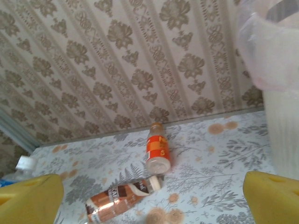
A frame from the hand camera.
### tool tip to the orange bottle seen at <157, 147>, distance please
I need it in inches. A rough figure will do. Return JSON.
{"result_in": 14}

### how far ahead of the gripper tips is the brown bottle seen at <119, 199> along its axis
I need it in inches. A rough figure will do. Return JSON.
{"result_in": 8}

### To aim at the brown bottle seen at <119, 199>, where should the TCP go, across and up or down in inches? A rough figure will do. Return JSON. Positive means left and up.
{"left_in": 3, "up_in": -10}

